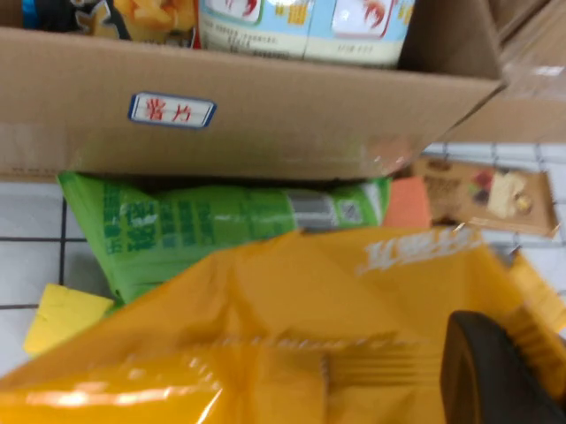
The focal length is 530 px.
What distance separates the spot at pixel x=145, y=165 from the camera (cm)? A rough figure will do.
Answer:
Depth: 30 cm.
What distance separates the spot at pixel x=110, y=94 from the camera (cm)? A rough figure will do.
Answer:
Depth: 23 cm.
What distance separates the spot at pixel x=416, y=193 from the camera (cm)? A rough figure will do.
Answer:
Depth: 37 cm.
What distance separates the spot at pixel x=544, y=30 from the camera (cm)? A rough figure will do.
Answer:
Depth: 29 cm.
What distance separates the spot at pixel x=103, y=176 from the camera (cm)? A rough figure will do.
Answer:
Depth: 31 cm.
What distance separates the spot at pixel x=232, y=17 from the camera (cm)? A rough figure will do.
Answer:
Depth: 26 cm.
